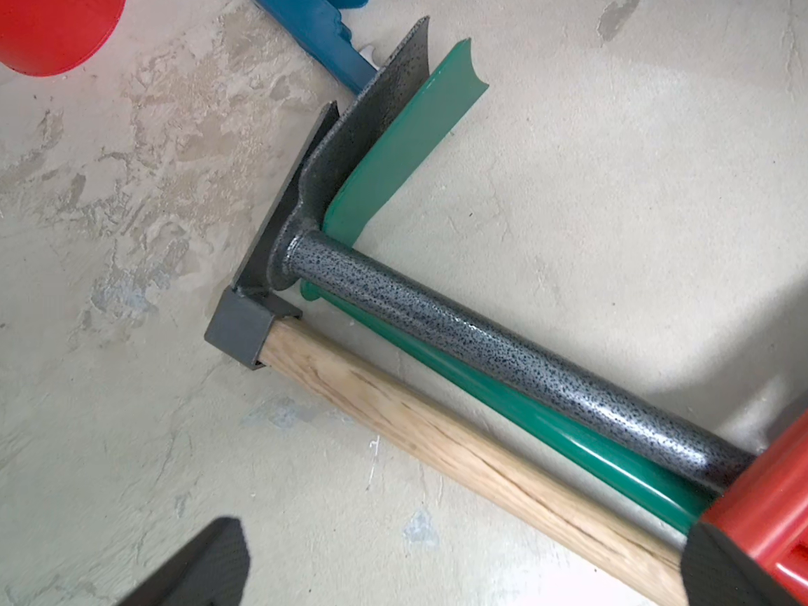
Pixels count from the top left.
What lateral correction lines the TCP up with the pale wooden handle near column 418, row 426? Roughly 2.5 centimeters left for the pale wooden handle near column 418, row 426.
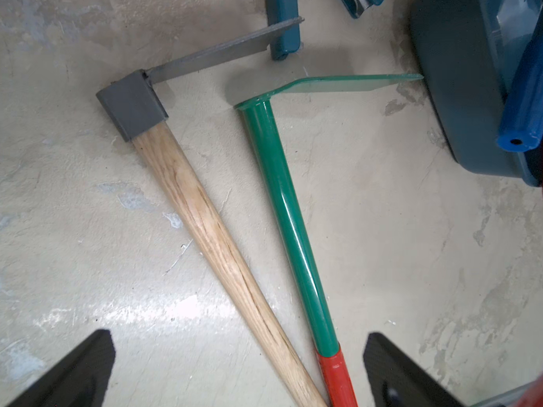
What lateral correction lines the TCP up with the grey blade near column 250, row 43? Roughly 0.5 centimeters right for the grey blade near column 250, row 43.
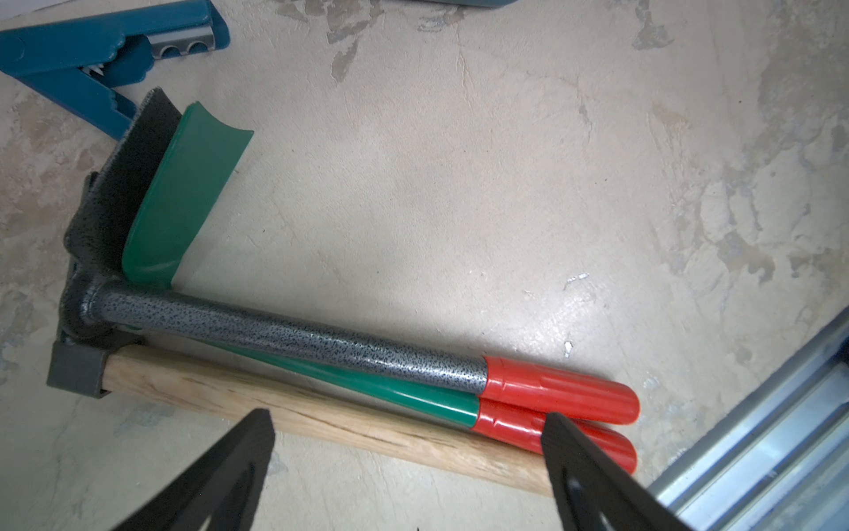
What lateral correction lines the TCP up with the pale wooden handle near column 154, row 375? Roughly 15.9 centimeters left for the pale wooden handle near column 154, row 375.
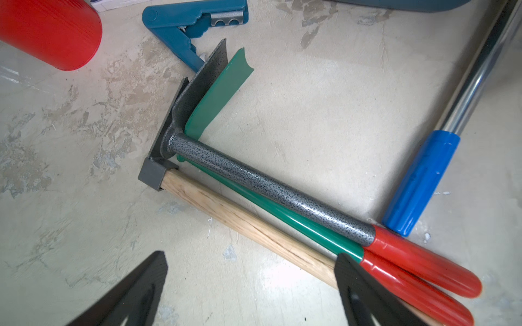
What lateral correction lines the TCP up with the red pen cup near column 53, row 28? Roughly 24.6 centimeters left for the red pen cup near column 53, row 28.
